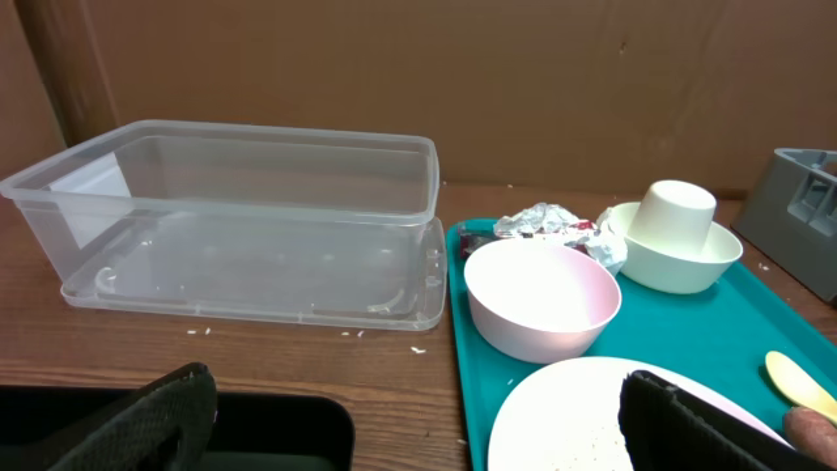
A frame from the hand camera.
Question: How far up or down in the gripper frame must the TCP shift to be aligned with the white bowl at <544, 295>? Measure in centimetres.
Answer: down by 13.8

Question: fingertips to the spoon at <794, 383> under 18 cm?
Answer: No.

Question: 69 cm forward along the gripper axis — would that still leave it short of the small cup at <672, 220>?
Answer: No.

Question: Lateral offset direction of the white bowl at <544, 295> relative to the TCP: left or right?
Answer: right

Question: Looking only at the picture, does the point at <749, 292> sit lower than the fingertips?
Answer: No.

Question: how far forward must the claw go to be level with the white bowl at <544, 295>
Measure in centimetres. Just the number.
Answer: 24.3

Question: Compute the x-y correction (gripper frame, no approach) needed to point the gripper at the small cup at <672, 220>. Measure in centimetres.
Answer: right by 23.0 / down by 8.3

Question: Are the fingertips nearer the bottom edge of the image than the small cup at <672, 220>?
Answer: Yes.

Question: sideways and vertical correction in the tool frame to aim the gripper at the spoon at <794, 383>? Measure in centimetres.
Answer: right by 27.1 / down by 15.7

